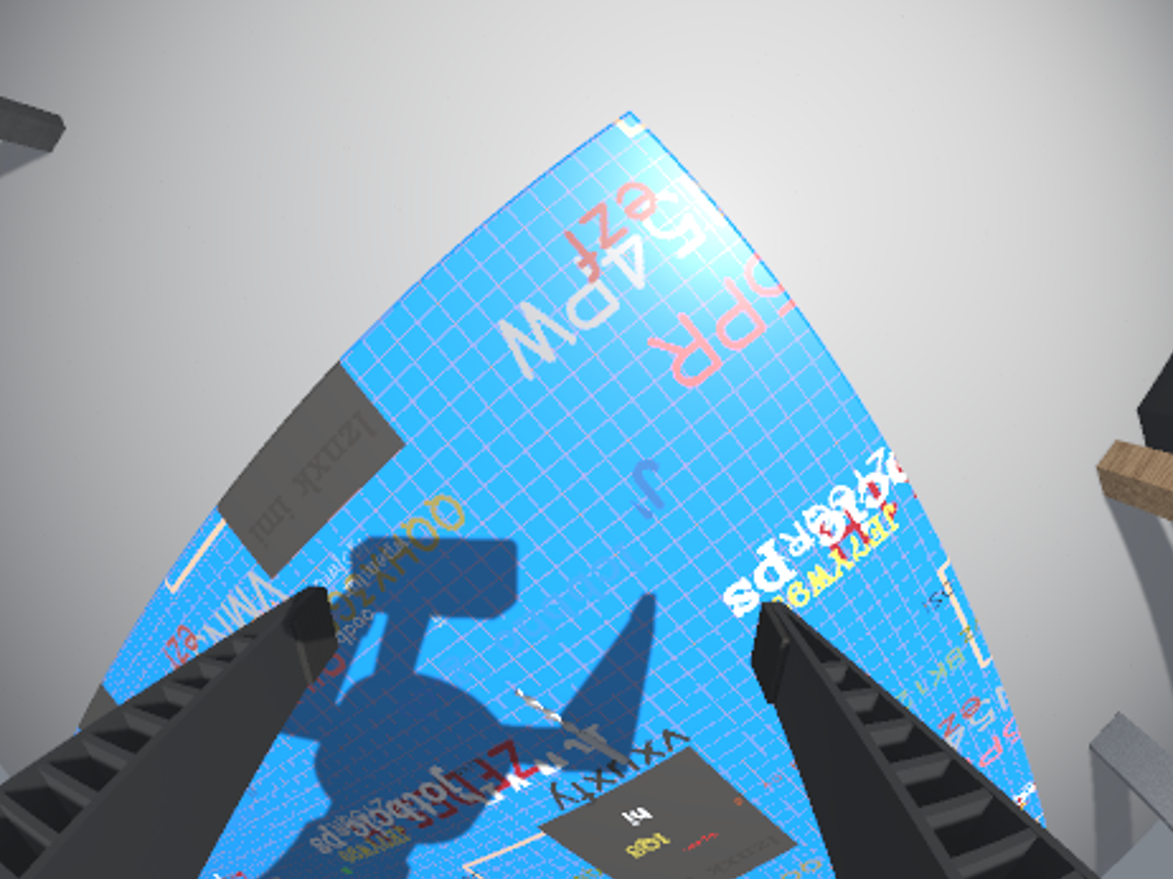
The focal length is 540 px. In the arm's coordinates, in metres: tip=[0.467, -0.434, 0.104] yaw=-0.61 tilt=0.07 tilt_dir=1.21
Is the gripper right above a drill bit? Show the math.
Drill bit: at (569, 727)
Going straight down, the gripper lands at: (559, 530)
Offset right in the image ≈ 0.004 m
Offset up in the image ≈ -0.083 m
Image right, in the arm's axes = (cos(yaw), sin(yaw)) = (cos(-0.61), sin(-0.61)) = (0.820, -0.573)
Image up, in the arm's axes = (-sin(yaw), cos(yaw)) = (0.573, 0.820)
Move = offset right · image right + offset up · image up = 0.004 · (0.820, -0.573) + (-0.083) · (0.573, 0.820) = (-0.044, -0.070) m
Goal = tip + move = (0.467, -0.434) + (-0.044, -0.070) = (0.423, -0.504) m
Distance to move = √((-0.044)² + (-0.070)²) = 0.083 m
Lined up (within 0.02 m)? 0.083 ≥ 0.02, so no
